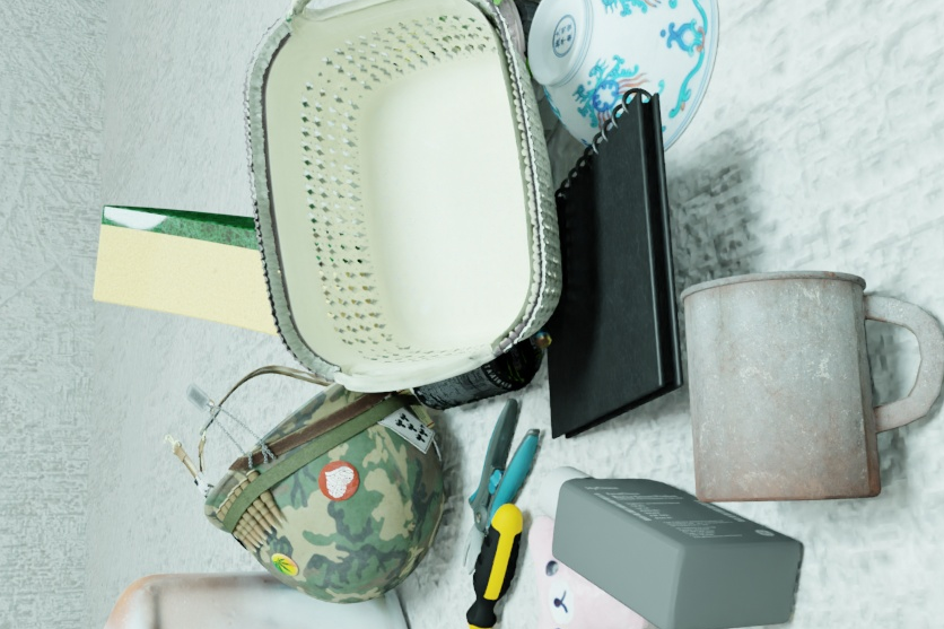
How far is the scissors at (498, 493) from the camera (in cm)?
79.7
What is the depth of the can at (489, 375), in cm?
81.0
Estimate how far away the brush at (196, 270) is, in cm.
85.8
